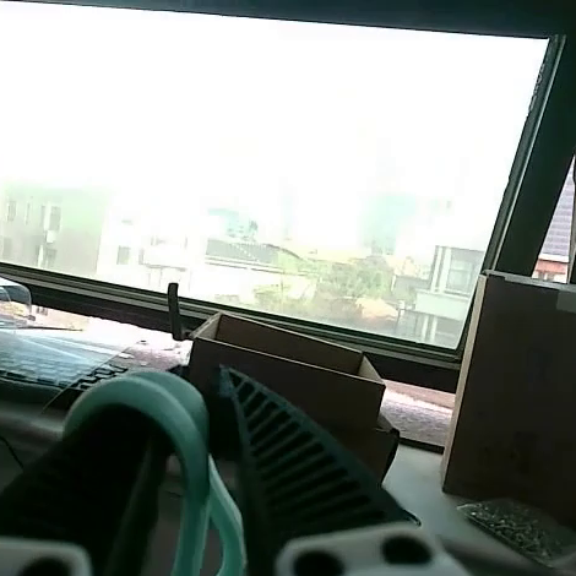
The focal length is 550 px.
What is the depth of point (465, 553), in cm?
35.0
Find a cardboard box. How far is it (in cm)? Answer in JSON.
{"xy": [528, 438], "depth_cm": 39.4}
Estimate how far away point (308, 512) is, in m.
0.085
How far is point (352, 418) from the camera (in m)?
0.382
